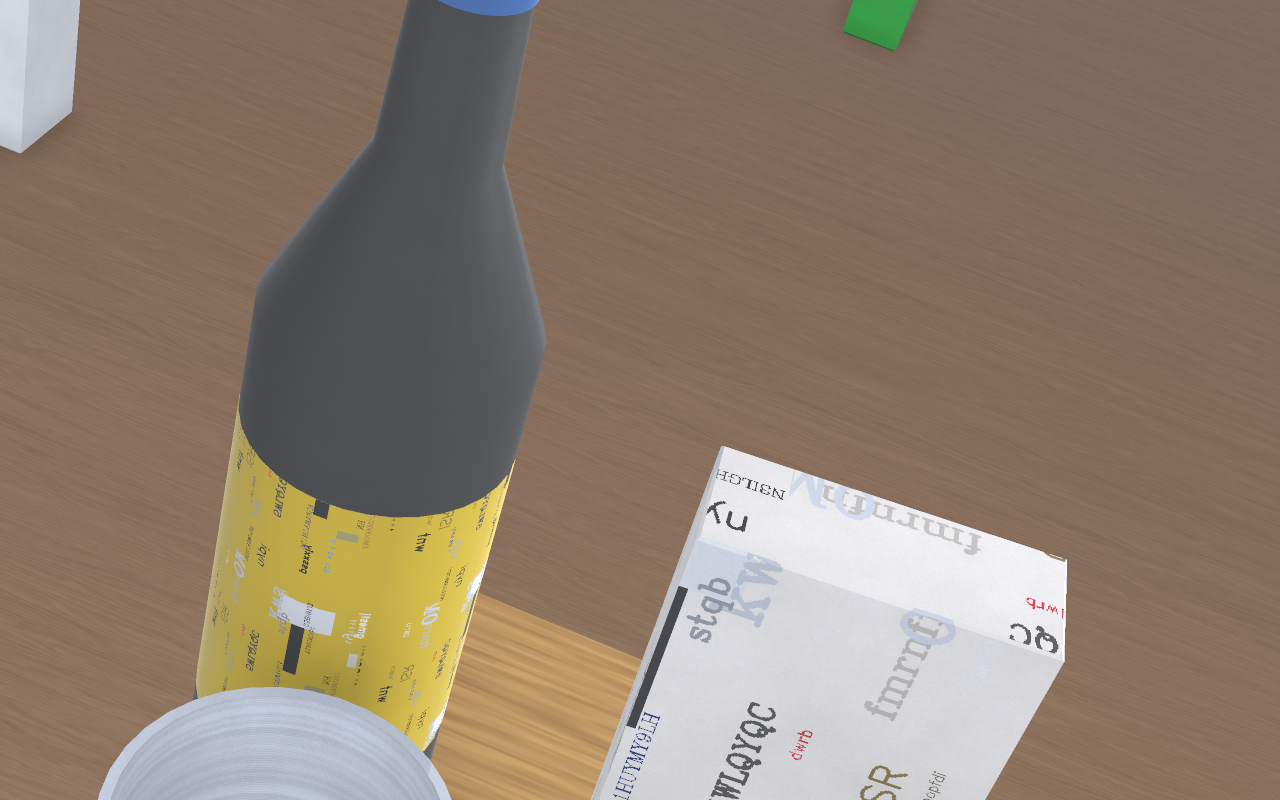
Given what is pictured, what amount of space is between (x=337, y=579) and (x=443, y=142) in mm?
127

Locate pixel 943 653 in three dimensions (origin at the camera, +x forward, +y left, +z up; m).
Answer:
(0.466, -0.074, -0.062)

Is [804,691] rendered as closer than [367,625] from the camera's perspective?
Yes

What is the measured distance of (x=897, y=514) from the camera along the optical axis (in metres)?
0.48

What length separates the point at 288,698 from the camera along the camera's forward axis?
507 millimetres

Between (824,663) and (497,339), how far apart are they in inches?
4.52

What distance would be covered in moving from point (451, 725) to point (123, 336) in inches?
57.14

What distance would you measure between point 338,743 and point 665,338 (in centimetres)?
173.3

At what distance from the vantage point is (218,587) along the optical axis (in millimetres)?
536

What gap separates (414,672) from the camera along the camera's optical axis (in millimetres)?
536

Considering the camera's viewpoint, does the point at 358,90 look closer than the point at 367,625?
No

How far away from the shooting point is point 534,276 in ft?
7.43

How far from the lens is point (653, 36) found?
2794 mm

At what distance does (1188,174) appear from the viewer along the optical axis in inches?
113.53

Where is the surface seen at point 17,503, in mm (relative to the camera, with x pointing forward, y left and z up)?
(1783, 582, -97)

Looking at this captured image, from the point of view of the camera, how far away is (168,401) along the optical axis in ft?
6.37

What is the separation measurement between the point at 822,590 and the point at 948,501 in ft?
5.58

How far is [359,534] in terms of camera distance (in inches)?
19.36

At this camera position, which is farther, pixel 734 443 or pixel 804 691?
pixel 734 443

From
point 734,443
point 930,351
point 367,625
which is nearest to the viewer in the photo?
point 367,625

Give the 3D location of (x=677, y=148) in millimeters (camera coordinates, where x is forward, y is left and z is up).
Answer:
(2569, -51, 339)

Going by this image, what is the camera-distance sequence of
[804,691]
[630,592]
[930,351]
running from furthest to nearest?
1. [930,351]
2. [630,592]
3. [804,691]

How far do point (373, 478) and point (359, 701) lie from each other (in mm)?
85
